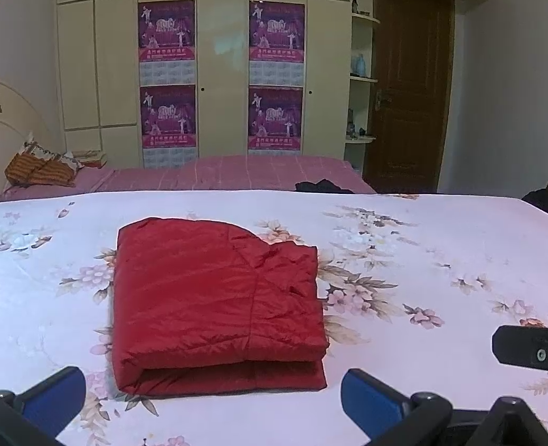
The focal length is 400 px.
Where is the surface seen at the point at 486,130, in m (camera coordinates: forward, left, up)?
(3.014, -1.858, 0.846)

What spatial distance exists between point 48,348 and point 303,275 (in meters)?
0.324

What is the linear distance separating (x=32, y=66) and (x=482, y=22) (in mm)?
3483

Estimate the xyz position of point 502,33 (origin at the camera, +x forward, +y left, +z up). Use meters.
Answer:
(2.546, -1.894, 1.587)

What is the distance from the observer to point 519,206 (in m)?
1.108

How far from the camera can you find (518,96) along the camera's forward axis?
8.281 feet

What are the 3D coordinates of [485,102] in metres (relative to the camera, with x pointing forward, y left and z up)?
(2.970, -1.854, 1.088)

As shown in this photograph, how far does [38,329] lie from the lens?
0.427 m

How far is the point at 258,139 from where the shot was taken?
2896 millimetres

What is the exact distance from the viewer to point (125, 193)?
915mm

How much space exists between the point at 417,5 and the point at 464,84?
84.1cm

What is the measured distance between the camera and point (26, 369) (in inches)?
14.12

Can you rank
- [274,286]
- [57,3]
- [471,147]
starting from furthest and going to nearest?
[471,147] → [57,3] → [274,286]

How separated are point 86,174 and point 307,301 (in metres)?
2.073

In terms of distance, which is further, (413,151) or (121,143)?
(413,151)

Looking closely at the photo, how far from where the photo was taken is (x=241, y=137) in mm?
2865

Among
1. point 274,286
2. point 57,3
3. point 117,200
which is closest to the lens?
point 274,286

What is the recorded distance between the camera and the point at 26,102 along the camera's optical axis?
75.39 inches

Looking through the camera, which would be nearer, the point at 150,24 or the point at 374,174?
the point at 150,24

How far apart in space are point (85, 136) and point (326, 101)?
1.801 metres

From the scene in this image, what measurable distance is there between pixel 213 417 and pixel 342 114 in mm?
2835

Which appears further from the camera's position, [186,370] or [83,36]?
[83,36]

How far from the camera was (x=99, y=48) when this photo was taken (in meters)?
2.452
